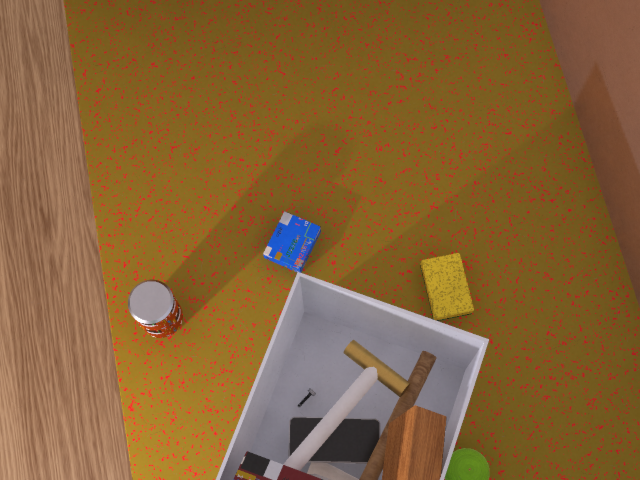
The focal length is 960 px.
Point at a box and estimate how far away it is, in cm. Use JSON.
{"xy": [292, 242], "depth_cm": 166.6}
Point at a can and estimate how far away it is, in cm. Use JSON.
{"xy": [155, 308], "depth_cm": 154.6}
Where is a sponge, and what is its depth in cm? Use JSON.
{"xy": [446, 287], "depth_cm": 163.7}
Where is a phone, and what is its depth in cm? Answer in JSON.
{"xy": [342, 443], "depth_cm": 151.6}
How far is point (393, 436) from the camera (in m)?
1.425
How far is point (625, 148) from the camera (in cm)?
156.7
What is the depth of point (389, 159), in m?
1.742
